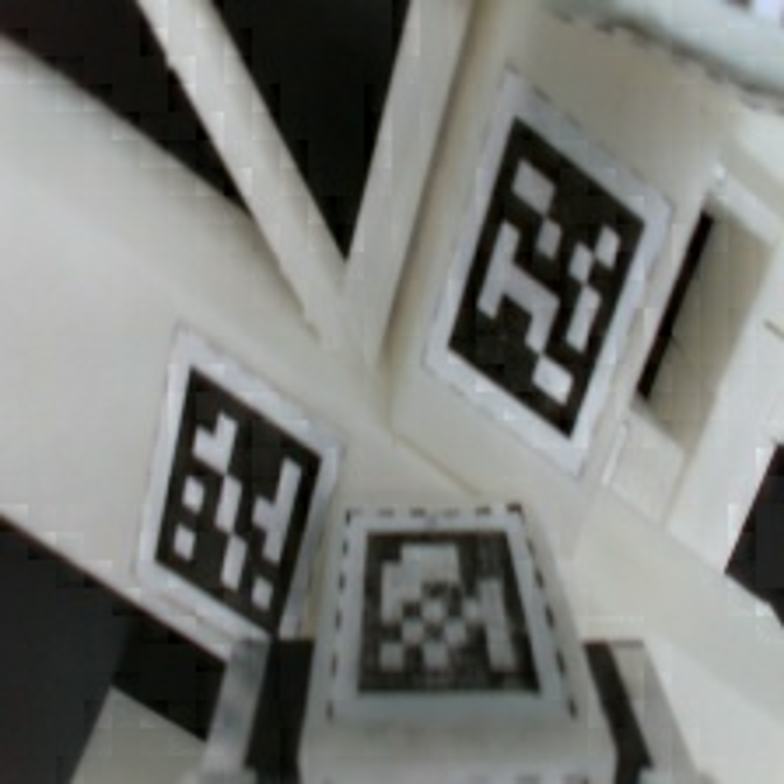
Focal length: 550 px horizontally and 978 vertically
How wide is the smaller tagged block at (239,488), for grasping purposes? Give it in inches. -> A grasp on the smaller tagged block at (239,488) requires a jaw opening of about 1.0 inches.
